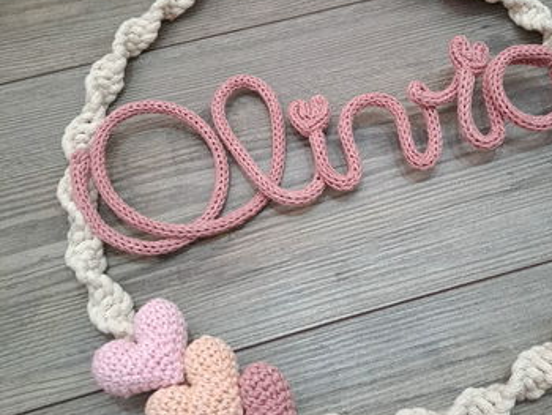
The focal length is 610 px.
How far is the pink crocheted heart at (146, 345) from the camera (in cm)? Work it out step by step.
Edge pixels: (149, 300), (149, 392)
True span ≈ 4.3 cm
Span in pixels = 392 − 300 = 92 px
Distance from the camera = focal length × true span ÷ span in pixels = 610 × 4.3 ÷ 92 = 28.5 cm
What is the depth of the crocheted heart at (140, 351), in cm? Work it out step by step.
Edge pixels: (149, 300), (149, 392)
True span ≈ 4.3 cm
Span in pixels = 392 − 300 = 92 px
Distance from the camera = focal length × true span ÷ span in pixels = 610 × 4.3 ÷ 92 = 28.5 cm
